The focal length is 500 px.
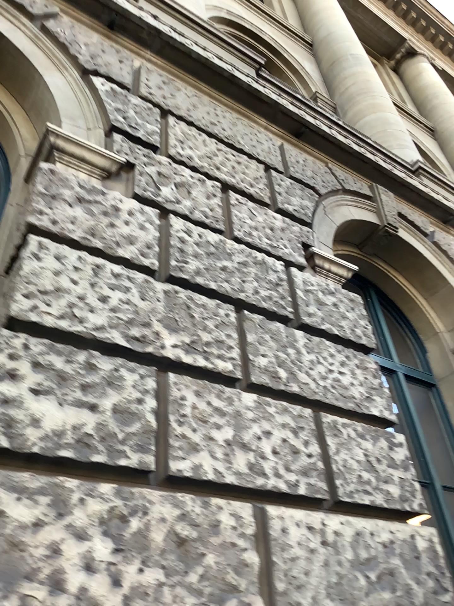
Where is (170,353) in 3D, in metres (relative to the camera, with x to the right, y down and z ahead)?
(-0.25, 0.25, 2.25)

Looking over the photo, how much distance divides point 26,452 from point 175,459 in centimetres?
57

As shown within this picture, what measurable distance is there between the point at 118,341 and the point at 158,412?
0.34 meters

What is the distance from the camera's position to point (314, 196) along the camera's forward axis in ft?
13.5

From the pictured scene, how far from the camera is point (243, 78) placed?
170 inches

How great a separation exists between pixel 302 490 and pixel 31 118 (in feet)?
8.70

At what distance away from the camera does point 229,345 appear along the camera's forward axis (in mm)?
2496

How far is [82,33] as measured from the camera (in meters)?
3.42

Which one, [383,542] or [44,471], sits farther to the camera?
[383,542]

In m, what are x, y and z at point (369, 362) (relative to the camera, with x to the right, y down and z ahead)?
(0.90, 0.41, 3.17)

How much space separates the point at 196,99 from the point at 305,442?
2.73 meters

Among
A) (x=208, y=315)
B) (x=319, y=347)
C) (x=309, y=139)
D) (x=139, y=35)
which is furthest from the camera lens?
(x=309, y=139)

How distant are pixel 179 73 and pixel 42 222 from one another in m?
2.27

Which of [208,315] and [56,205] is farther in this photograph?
[208,315]

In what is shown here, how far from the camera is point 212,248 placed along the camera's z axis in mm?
2883

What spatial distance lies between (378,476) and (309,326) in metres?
0.89

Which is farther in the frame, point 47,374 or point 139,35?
point 139,35

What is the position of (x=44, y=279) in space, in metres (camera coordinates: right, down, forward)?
(-0.75, -0.07, 2.08)

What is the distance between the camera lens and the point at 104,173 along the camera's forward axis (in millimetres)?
2787

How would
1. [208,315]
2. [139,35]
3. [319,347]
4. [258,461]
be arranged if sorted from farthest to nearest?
[139,35] > [319,347] > [208,315] > [258,461]

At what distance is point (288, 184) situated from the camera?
390cm

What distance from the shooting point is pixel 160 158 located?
123 inches

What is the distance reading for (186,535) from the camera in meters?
1.81
